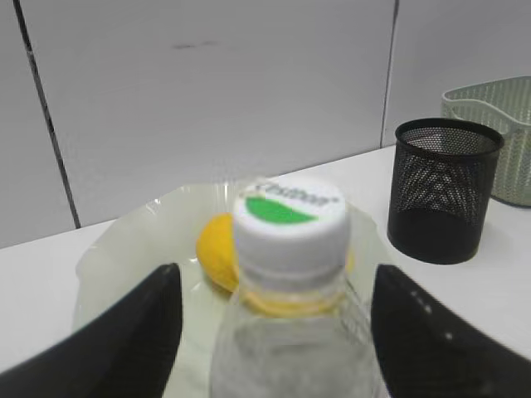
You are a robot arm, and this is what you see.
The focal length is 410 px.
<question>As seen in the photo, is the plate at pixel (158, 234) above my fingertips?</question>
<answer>Yes.</answer>
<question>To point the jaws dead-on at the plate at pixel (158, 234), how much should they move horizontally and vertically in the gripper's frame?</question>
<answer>Shift 9 centimeters to the left and 9 centimeters down.</answer>
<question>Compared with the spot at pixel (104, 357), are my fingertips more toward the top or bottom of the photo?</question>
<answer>The fingertips are closer to the top edge than the spot at pixel (104, 357).</answer>
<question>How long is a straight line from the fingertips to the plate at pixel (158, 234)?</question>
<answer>I'd put it at 24 centimeters.</answer>
